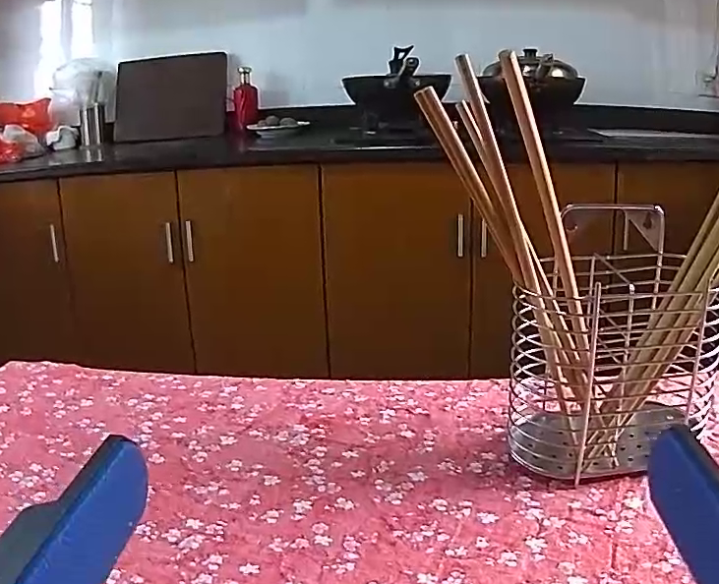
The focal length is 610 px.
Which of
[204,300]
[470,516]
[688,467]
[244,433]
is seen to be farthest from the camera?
[204,300]

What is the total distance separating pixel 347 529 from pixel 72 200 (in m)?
1.49

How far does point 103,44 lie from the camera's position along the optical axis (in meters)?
1.96

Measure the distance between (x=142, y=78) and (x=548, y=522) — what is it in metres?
2.01

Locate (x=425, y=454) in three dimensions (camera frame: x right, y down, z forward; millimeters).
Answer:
(45, 113, 410)

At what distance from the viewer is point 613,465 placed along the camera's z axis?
36.0 centimetres

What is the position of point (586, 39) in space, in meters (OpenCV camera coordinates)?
(0.764, -0.854, 1.831)

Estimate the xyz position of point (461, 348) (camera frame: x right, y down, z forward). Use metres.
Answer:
(0.269, 0.150, 1.583)

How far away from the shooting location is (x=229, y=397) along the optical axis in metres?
0.50

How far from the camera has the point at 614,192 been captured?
1.43 metres

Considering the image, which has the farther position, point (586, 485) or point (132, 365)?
point (132, 365)

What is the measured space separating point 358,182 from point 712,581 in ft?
4.69

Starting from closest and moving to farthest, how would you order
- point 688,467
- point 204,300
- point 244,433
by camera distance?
1. point 688,467
2. point 244,433
3. point 204,300

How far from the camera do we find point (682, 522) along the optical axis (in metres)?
0.09

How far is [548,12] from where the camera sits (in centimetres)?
181.5

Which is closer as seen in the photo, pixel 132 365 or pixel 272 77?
pixel 132 365

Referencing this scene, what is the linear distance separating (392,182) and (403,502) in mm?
1178

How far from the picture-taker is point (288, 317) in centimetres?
158.7

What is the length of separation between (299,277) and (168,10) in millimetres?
1149

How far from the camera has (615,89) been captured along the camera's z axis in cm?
187.1

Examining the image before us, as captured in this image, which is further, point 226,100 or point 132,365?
point 226,100

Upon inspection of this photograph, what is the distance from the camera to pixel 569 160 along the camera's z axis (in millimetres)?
1418

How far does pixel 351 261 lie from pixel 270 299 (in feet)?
0.78
